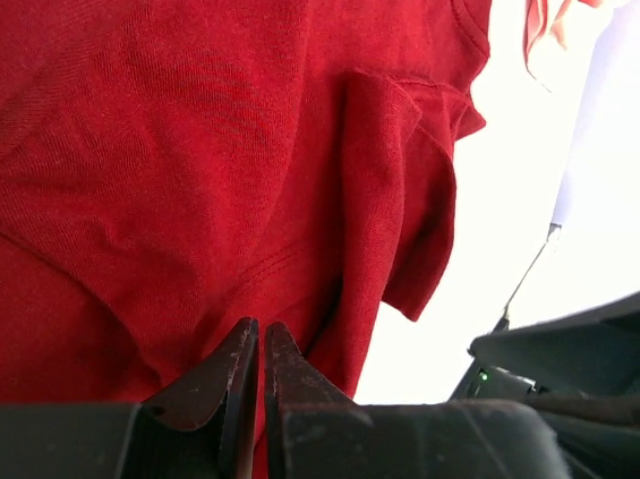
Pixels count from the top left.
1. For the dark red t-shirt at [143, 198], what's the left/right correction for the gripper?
1.2 in to the left or so.
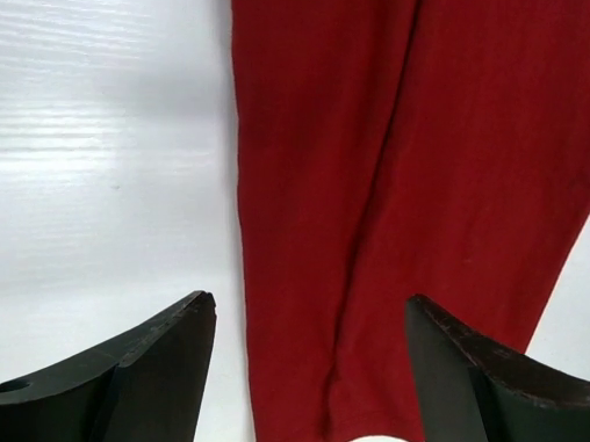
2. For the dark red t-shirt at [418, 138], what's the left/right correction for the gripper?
1.9 in to the right or so.
